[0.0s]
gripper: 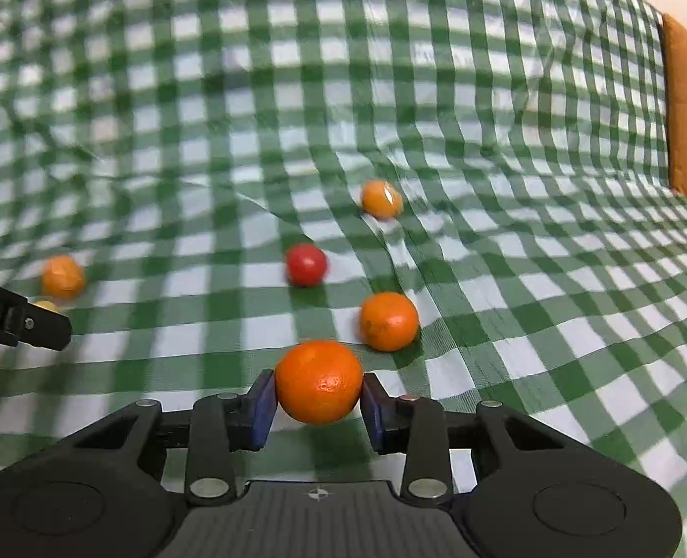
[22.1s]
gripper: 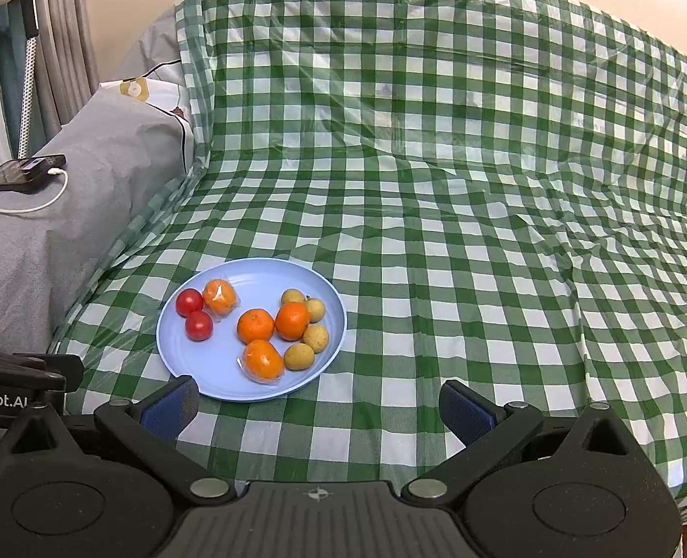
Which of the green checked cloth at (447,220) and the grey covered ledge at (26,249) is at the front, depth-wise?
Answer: the grey covered ledge
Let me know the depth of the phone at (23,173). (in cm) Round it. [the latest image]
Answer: 32 cm
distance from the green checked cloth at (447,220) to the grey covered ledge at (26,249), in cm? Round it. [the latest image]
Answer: 56 cm
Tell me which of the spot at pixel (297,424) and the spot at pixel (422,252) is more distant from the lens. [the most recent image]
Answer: the spot at pixel (422,252)
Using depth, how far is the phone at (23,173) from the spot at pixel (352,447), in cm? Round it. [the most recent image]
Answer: 49 cm
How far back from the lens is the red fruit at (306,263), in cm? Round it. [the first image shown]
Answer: 26 cm
